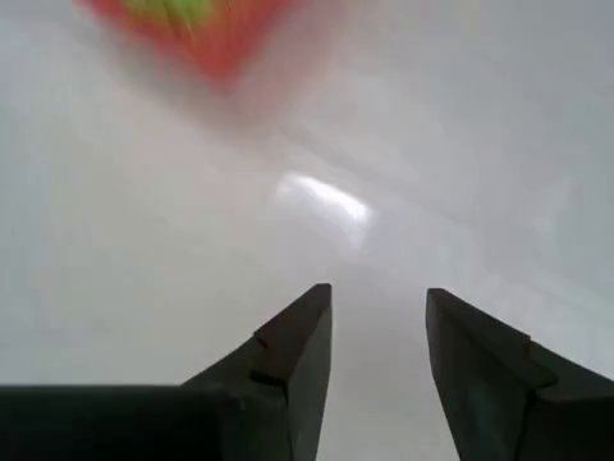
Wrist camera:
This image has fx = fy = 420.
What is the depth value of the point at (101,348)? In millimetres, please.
213 millimetres

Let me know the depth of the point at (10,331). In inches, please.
8.7 inches

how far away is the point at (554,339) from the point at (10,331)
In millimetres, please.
267 millimetres

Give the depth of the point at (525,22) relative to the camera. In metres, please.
0.208 metres

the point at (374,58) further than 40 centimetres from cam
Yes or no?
no

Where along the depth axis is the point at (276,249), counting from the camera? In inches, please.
8.3 inches

